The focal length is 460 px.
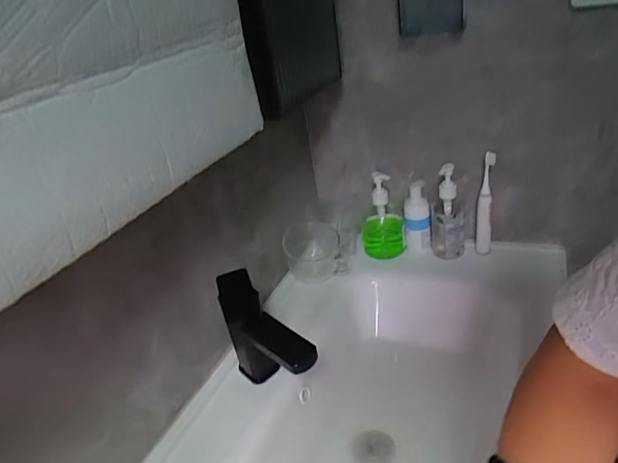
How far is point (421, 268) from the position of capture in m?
0.857

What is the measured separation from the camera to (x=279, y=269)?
831 millimetres

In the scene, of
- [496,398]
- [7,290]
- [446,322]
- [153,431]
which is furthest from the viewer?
[446,322]

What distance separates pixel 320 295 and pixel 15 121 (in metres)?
0.607

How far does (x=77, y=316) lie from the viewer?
0.472m

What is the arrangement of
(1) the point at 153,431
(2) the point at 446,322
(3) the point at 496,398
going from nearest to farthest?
(1) the point at 153,431, (3) the point at 496,398, (2) the point at 446,322

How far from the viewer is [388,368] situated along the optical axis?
0.762 metres

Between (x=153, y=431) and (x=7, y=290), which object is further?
(x=153, y=431)

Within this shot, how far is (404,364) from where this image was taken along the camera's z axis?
765 mm

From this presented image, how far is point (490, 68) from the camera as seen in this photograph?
75.7 cm

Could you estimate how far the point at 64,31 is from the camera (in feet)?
1.012

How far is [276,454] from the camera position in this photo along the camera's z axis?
2.078 feet

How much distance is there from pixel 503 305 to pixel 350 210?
33.6cm

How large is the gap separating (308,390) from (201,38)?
0.486 m

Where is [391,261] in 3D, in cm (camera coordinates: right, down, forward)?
(15.7, 5.8, 87.4)

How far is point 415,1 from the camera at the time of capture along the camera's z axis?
76.3 cm

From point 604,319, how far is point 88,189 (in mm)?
365

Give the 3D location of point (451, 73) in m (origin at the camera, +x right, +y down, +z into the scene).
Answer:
(0.252, -0.279, 0.805)

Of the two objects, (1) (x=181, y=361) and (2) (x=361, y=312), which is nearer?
(1) (x=181, y=361)

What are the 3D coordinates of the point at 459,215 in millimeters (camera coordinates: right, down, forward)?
(269, -29, 815)

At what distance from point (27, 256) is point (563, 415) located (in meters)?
0.400

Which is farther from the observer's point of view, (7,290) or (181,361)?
(181,361)

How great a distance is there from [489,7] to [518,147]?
0.736 ft
